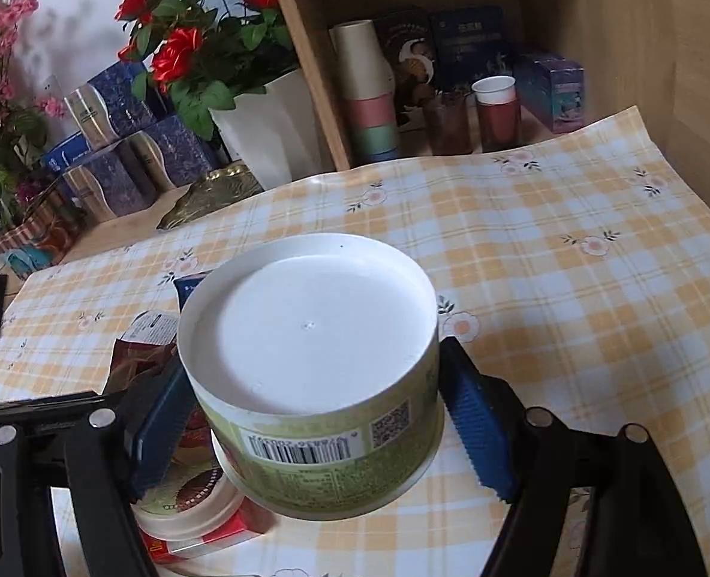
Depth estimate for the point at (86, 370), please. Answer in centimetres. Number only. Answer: 35.0
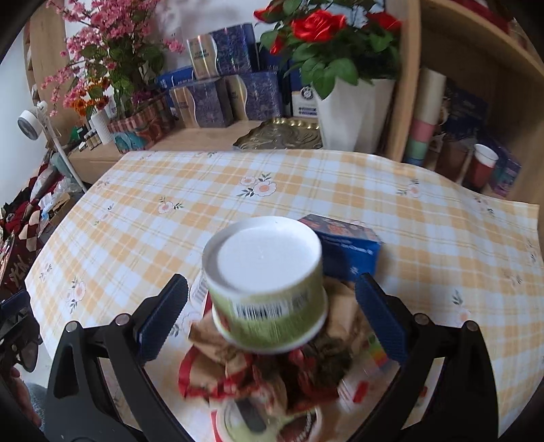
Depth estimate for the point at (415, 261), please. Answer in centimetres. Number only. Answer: 22.0
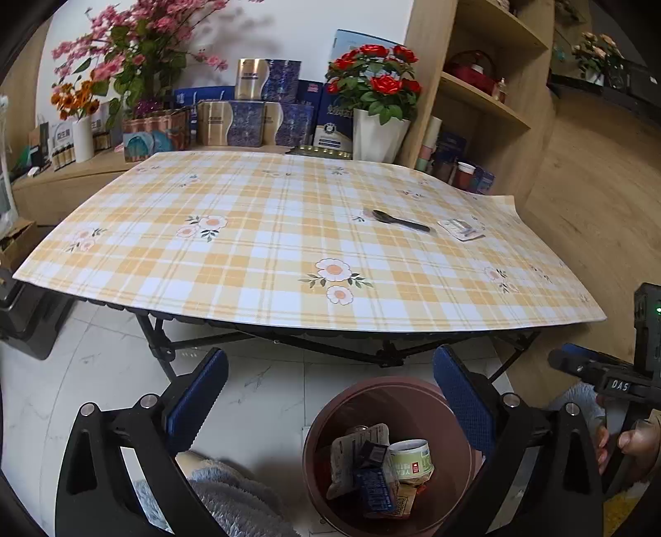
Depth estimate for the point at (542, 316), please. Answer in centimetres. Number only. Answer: 28.9
